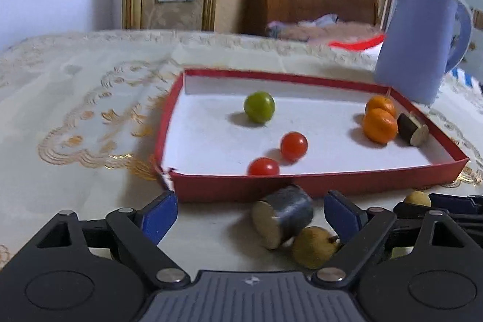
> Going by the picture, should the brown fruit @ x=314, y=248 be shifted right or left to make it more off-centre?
right
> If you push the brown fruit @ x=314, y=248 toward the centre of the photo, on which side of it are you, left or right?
right
